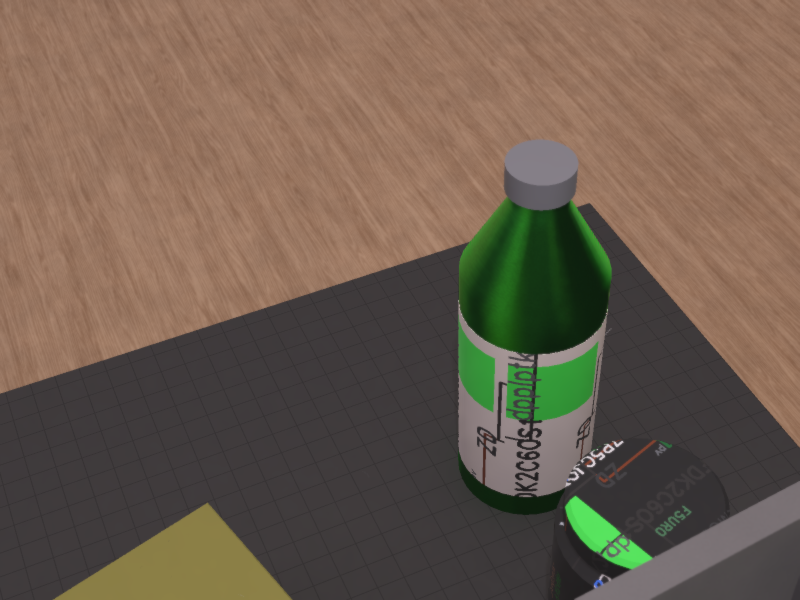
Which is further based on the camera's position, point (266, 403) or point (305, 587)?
point (266, 403)

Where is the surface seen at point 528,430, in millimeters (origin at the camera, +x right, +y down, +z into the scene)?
(59, 60, 587)

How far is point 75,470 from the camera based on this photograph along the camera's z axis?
0.662 metres

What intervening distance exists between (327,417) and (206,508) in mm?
130

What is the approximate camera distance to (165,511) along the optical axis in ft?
2.106

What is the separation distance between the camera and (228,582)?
0.538 m

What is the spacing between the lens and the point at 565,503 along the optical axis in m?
0.510

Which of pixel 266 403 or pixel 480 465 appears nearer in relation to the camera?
pixel 480 465

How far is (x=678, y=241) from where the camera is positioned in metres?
2.124

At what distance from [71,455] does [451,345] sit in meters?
0.215

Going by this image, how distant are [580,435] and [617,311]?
145mm

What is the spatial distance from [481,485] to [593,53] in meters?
2.007

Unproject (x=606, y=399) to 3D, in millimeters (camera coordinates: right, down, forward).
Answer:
(111, 54, 686)

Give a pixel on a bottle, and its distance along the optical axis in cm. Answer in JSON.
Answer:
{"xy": [530, 336], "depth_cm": 54.4}

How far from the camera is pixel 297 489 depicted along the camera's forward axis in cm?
64.9

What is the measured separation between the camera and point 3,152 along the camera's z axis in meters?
2.352

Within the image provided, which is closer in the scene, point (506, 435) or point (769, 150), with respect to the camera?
point (506, 435)

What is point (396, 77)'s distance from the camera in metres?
2.484
